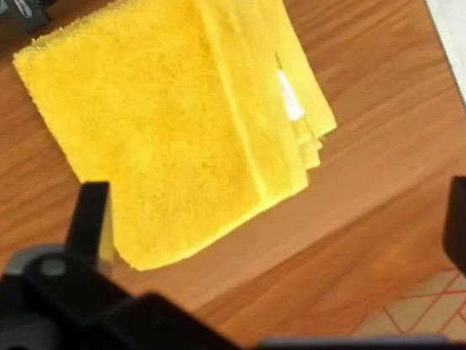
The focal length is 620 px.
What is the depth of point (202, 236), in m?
0.443
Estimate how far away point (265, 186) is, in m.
0.427
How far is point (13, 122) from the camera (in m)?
0.420
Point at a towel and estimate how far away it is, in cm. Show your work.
Location: (174, 113)
Opposite edges: (72, 169), (302, 48)
Span in the image = sqrt((302 - 72)^2 + (169 - 48)^2) = 260 px
True span ≈ 17.5 cm
Distance from the camera = focal length * true span / span in the image = 620 * 17.5 / 260 = 41.7 cm
